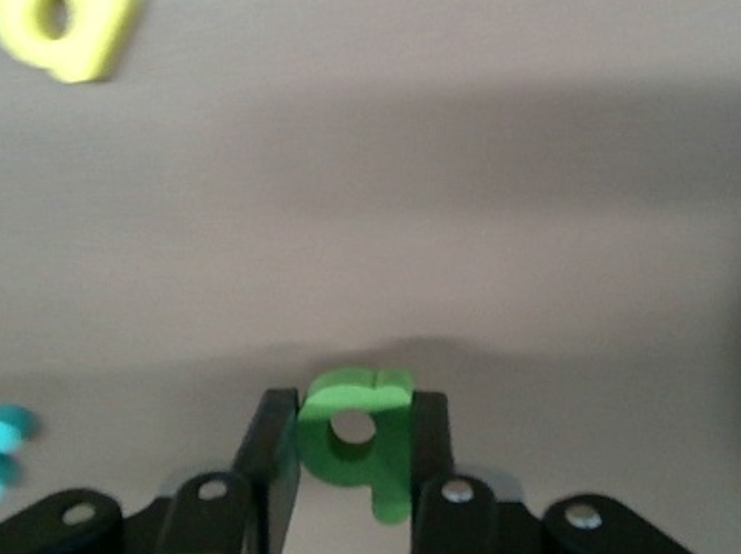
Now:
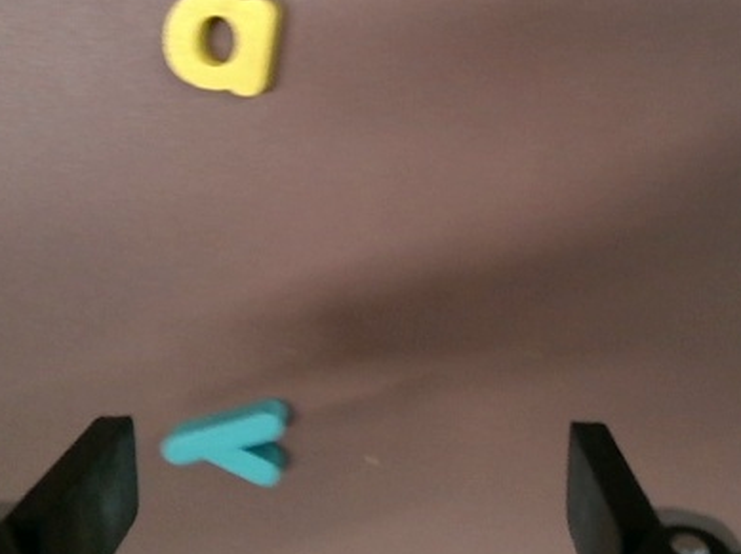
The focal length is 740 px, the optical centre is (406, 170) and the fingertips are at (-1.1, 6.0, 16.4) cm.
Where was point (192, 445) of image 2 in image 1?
out of view
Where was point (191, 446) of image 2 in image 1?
out of view
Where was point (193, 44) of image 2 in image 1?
[22, 12]
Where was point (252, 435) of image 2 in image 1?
out of view
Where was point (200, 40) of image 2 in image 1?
[32, 11]
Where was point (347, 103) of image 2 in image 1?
[183, 119]
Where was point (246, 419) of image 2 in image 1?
out of view
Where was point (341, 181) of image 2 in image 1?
[154, 198]
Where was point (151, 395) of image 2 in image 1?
out of view
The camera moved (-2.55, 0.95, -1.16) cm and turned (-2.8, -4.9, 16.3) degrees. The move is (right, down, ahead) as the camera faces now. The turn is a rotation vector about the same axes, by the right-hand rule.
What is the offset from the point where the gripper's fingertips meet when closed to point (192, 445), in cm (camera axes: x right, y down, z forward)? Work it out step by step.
Same point in image 1: out of view, so can't triangulate
Depth by eye ≈ 20.6 cm
Right of the camera = (x - centre x) × depth / focal length = (192 - 406) × 20.6 / 740 = -6.0 cm
Down from the camera = (y - centre y) × depth / focal length = (445 - 170) × 20.6 / 740 = 7.7 cm
From the fingertips = (right, down, depth) - fingertips = (-6.0, 7.7, 20.6) - (-1.1, 6.0, 16.4) = (-4.9, 1.7, 4.2) cm
If I closed now, would that point be between the fingertips? no
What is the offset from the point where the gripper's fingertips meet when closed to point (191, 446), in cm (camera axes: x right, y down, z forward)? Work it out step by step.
Same point in image 1: out of view, so can't triangulate
Depth by eye ≈ 20.6 cm
Right of the camera = (x - centre x) × depth / focal length = (191 - 406) × 20.6 / 740 = -6.0 cm
Down from the camera = (y - centre y) × depth / focal length = (446 - 170) × 20.6 / 740 = 7.7 cm
From the fingertips = (right, down, depth) - fingertips = (-6.0, 7.7, 20.6) - (-1.1, 6.0, 16.4) = (-4.9, 1.7, 4.2) cm
If I closed now, would that point be between the fingertips? no
